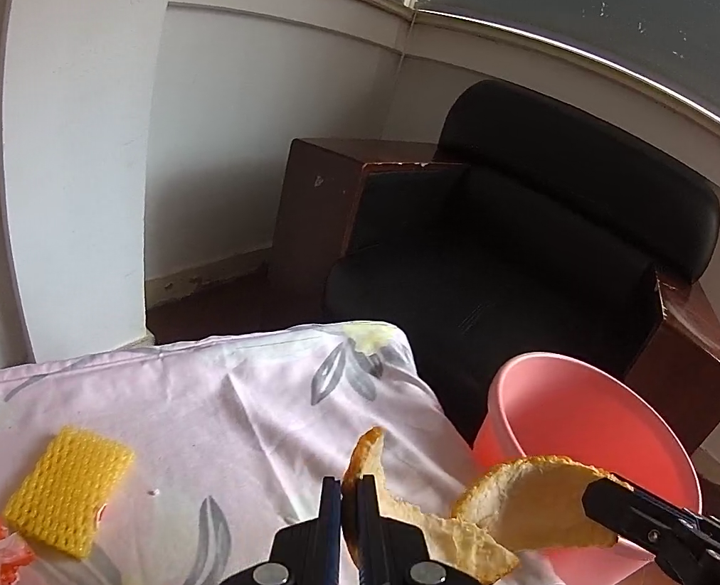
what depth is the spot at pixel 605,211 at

97.6 centimetres.

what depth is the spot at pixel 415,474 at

26.5 centimetres.

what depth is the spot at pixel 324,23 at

109.1 centimetres.

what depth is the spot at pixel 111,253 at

75.0 centimetres.

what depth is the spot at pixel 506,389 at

35.9 centimetres.

